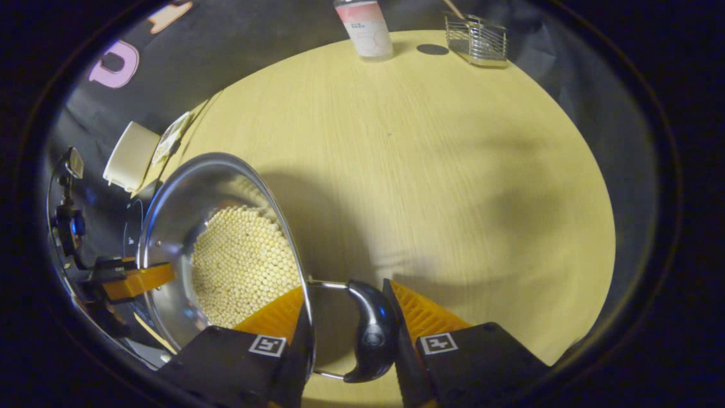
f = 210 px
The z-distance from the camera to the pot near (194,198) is 19.1 cm.
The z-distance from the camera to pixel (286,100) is 27.7 cm.
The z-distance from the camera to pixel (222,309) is 17.5 cm.
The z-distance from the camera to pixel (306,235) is 19.3 cm.
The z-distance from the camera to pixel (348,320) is 15.6 cm.
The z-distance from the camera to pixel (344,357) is 14.3 cm.
